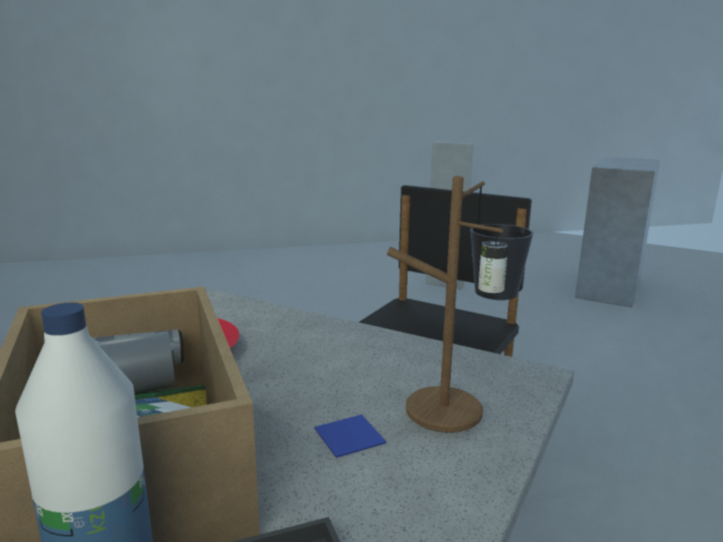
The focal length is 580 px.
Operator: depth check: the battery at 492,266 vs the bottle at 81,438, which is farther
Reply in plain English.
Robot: Comparing how far the battery at 492,266 and the bottle at 81,438 are from the camera, the farther is the battery.
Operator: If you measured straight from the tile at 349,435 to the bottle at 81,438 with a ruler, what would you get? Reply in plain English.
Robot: The real-world distance between the tile at 349,435 and the bottle at 81,438 is approximately 17.4 inches.
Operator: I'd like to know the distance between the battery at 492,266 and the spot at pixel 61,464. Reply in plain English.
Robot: Straight-line distance, the battery at 492,266 to the spot at pixel 61,464: 20.3 inches.
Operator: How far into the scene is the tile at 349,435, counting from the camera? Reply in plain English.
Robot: The image puts the tile at 349,435 at a depth of 32.5 inches.
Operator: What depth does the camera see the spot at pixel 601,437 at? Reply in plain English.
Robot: The image puts the spot at pixel 601,437 at a depth of 79.4 inches.
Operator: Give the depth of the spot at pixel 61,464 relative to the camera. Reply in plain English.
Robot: The camera is separated from the spot at pixel 61,464 by 17.6 inches.
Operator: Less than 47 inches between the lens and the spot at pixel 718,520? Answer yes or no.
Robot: no
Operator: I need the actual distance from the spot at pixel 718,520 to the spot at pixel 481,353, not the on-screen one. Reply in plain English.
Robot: Taking depth into account, the spot at pixel 718,520 and the spot at pixel 481,353 are 43.3 inches apart.
